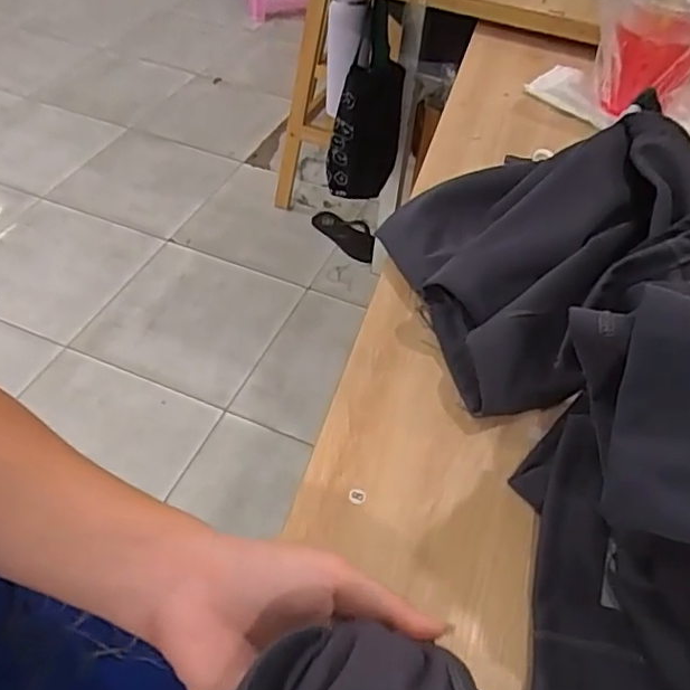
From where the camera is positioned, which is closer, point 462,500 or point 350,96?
point 462,500

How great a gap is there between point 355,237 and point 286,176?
269 millimetres

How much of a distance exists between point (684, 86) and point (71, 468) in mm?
770

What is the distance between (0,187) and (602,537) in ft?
6.397

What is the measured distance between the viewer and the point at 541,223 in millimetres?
562

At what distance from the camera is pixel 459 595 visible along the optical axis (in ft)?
1.367

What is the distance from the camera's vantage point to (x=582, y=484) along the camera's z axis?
0.435 meters

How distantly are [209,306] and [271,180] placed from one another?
21.40 inches

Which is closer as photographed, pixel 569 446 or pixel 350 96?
pixel 569 446

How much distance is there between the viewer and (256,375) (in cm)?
147.2

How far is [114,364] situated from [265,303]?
37.1cm

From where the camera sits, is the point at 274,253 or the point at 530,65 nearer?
the point at 530,65

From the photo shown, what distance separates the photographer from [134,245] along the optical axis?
173.3 cm

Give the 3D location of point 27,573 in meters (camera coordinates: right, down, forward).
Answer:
(-0.153, 0.110, 0.329)

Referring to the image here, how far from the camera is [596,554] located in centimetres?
42.2

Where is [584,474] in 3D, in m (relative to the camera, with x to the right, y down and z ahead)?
(0.154, 0.083, 0.438)

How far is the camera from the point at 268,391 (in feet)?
4.760

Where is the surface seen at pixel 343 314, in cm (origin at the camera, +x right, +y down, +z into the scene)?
(-0.4, -7.5, 162.1)

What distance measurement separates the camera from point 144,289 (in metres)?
1.613

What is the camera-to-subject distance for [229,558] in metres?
0.313

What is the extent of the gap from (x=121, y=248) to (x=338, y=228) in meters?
0.566

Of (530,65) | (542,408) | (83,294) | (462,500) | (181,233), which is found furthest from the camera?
(181,233)

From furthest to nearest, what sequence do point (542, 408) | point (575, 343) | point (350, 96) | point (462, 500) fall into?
point (350, 96), point (542, 408), point (462, 500), point (575, 343)
